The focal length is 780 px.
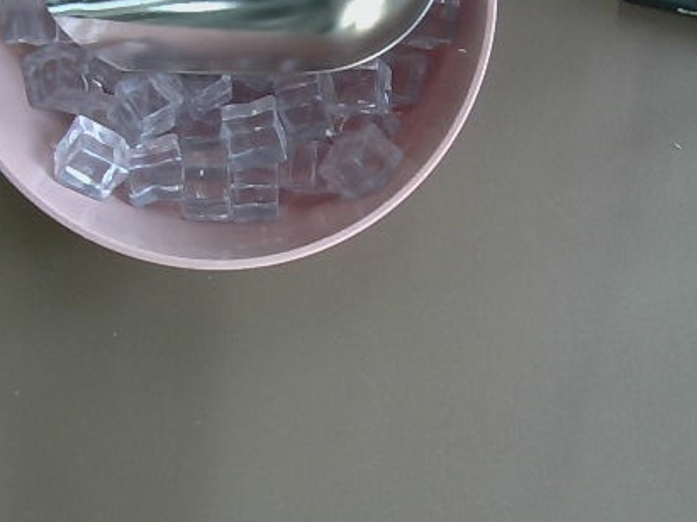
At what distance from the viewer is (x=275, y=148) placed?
1.073ft

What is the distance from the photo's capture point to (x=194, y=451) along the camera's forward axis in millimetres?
389

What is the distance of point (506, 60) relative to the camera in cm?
38.9

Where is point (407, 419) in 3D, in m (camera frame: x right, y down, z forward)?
(0.029, 0.079, 0.396)

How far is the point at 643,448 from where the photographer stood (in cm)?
40.6

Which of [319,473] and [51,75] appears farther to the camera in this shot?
[319,473]

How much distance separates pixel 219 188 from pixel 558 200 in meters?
0.173

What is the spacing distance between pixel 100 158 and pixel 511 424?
9.30 inches

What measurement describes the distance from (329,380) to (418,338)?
4.9 cm

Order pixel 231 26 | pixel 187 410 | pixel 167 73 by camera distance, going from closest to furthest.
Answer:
pixel 231 26
pixel 167 73
pixel 187 410

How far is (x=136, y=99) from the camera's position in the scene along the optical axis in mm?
318

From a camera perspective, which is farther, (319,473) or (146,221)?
(319,473)

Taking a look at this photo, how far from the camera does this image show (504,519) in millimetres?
403

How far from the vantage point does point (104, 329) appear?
0.382m

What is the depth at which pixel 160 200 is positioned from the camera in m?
0.332

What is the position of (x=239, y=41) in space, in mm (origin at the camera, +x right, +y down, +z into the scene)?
(-42, -84, 296)

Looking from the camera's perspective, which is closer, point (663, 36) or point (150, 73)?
point (150, 73)

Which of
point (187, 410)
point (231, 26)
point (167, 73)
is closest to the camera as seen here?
point (231, 26)

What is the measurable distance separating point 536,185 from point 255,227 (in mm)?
151

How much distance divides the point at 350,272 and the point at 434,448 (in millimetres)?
98

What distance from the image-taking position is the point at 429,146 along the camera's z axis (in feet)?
0.976

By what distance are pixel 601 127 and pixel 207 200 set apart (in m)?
0.202

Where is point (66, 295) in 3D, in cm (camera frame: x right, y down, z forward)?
(-13.7, 1.7, 37.9)
